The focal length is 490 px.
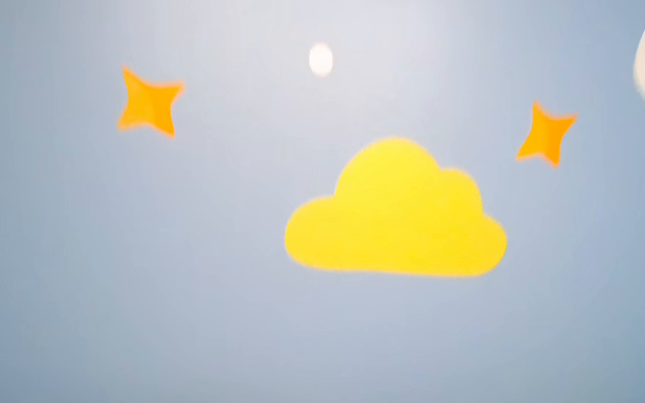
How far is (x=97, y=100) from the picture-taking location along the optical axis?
425mm

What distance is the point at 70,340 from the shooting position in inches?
17.64

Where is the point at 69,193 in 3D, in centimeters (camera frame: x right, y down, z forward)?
(-20.2, 0.0, 43.1)

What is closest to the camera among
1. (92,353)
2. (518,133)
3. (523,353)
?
(92,353)

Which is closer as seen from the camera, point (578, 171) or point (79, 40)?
point (79, 40)

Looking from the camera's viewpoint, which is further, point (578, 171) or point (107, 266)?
point (578, 171)

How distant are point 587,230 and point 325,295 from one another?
30.6cm

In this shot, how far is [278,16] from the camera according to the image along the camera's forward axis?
0.439m

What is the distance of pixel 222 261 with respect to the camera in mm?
460

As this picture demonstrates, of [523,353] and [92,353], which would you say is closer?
[92,353]

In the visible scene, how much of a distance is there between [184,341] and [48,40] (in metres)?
0.244

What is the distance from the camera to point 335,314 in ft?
1.602

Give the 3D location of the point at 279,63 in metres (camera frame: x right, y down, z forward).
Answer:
(-0.033, -0.100, 0.444)

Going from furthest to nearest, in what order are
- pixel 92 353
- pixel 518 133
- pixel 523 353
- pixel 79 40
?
pixel 523 353
pixel 518 133
pixel 92 353
pixel 79 40

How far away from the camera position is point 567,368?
0.556 m

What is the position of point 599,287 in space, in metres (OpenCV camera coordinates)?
(0.332, 0.096, 0.544)

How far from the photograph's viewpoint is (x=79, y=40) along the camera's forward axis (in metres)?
0.418

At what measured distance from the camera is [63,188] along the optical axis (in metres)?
0.430

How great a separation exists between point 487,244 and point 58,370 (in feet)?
1.410

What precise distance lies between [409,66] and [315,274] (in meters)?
0.196

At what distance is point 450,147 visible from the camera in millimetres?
480

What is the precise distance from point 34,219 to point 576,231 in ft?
1.720

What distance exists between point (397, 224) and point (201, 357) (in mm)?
227
